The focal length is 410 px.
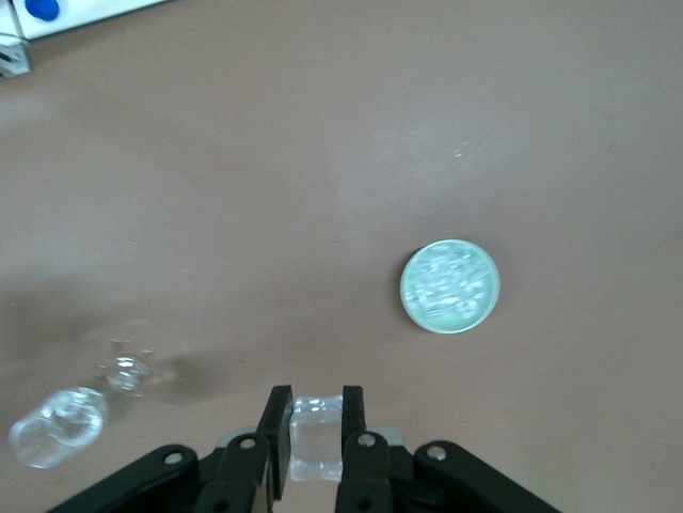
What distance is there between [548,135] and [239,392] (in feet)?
2.031

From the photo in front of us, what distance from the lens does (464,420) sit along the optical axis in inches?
25.95

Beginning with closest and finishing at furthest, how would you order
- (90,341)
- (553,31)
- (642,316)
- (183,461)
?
(183,461) < (553,31) < (642,316) < (90,341)

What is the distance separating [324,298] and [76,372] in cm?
43.2

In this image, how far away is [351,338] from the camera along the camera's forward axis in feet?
2.133

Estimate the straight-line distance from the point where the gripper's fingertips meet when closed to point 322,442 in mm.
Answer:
19

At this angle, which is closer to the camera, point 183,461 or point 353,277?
point 183,461

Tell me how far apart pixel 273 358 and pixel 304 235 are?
203 mm

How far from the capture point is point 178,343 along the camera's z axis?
0.663 m

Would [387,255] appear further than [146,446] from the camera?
No

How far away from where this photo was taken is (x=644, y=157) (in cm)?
60.0

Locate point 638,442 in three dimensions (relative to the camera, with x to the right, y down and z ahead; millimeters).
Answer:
(470, 294, 652)

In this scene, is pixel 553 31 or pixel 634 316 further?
pixel 634 316

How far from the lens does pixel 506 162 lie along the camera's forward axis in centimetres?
60.9

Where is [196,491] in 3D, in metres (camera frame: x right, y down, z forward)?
(-0.039, 0.061, 0.108)

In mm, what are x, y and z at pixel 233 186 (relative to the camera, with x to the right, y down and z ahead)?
(-169, -109, 630)

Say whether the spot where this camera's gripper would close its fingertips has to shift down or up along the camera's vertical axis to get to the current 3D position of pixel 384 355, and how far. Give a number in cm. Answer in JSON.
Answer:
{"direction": "down", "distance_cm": 9.3}

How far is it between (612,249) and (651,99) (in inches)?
8.67

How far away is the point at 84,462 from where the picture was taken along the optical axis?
2.281 feet

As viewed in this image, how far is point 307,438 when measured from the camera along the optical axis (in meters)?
0.172

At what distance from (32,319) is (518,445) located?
0.815 m

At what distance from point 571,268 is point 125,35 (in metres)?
0.756

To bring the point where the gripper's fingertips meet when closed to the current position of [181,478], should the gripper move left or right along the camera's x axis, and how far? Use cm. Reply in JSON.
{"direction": "left", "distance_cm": 3.0}

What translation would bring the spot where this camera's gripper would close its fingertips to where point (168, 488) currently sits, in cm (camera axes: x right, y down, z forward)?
(-3.3, -0.3, -6.3)

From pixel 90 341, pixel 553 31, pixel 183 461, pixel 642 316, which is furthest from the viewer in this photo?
pixel 90 341

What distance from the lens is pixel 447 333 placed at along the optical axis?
64.4 centimetres

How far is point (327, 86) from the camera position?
606mm
